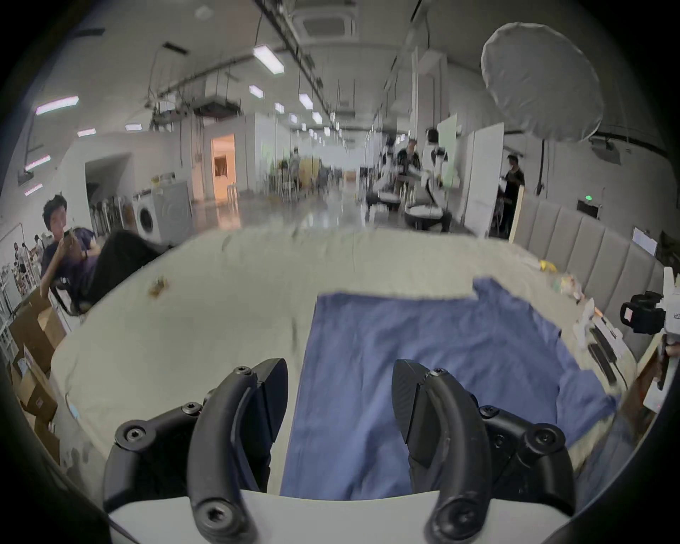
Compare pixel (377,354) with pixel (332,418): which one is closer to the camera? Tell me briefly.
Pixel (332,418).

Pixel (375,125) is further than pixel (240,257) by how much? Tell me briefly.
It's 525.9 centimetres farther away.

what is distance of pixel (495,385) to the camera
Tell me briefly.
I'd say 25.7 centimetres.

I'd like the distance from the camera to pixel (452,226). Tell me briefly.
Pixel (452,226) sits about 325.5 centimetres away.

